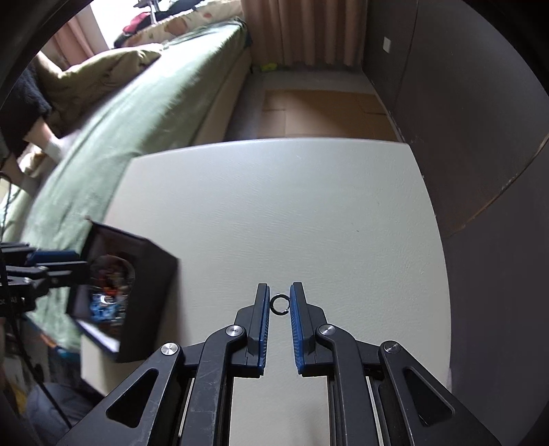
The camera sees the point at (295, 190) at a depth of 22.4 cm.
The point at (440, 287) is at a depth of 16.0 cm.
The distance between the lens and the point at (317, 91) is 102.4 cm.
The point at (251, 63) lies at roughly 113.2 cm from the camera.
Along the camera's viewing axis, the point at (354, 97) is 98.2 cm out.
